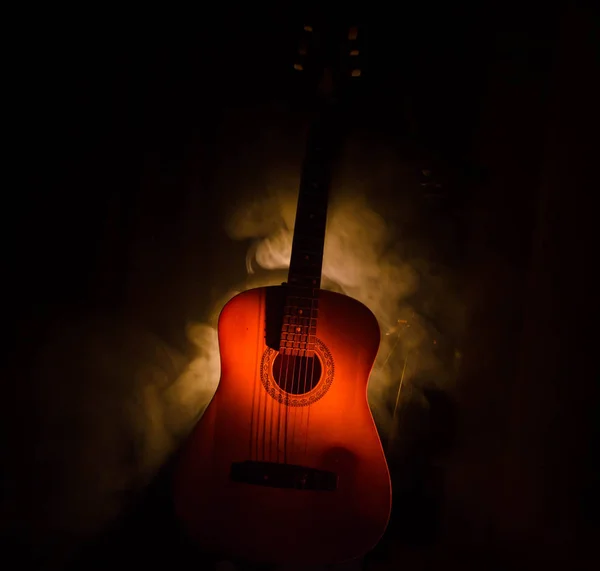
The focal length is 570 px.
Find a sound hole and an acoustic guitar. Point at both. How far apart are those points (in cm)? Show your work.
Sound hole: pixel (296, 373), depth ~ 106.9 cm
Acoustic guitar: pixel (294, 390), depth ~ 105.1 cm
Offset in the image plane ~ 2.9 cm
Depth offset = 106.9 - 105.1 = 1.8 cm
Straight-line distance = sqrt(offset in the image plane**2 + depth offset**2) = sqrt(2.9**2 + 1.8**2) = 3.4 cm
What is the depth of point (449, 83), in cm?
116.5
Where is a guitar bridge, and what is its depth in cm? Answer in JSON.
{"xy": [283, 476], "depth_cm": 96.6}
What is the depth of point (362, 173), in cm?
119.1
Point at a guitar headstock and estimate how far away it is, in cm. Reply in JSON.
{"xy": [330, 58], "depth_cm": 101.7}
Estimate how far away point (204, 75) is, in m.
1.16
